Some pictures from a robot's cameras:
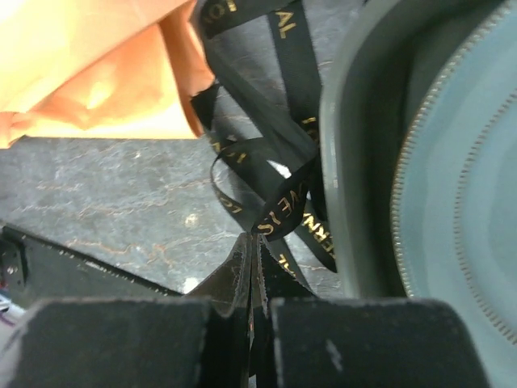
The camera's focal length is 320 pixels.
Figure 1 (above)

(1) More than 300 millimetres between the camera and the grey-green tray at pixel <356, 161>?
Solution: No
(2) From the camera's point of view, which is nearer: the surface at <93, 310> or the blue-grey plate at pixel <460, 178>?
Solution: surface at <93, 310>
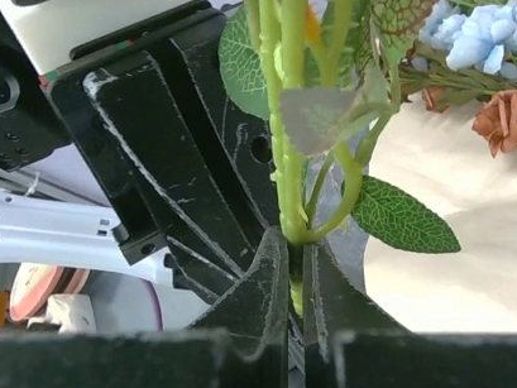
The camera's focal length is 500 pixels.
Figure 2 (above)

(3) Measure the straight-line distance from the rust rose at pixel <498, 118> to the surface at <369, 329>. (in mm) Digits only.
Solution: 374
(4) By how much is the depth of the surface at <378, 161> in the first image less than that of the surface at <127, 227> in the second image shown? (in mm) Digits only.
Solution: 28
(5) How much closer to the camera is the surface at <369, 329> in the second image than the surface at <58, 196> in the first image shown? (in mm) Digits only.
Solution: 275
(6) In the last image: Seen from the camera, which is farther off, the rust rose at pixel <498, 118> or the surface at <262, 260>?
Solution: rust rose at pixel <498, 118>
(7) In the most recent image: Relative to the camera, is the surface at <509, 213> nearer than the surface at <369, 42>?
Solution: No
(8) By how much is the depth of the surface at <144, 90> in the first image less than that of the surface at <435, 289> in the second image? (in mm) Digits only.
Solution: 196
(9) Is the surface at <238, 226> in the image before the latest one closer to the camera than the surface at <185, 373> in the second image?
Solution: No
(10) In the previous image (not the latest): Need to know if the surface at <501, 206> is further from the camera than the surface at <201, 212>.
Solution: No
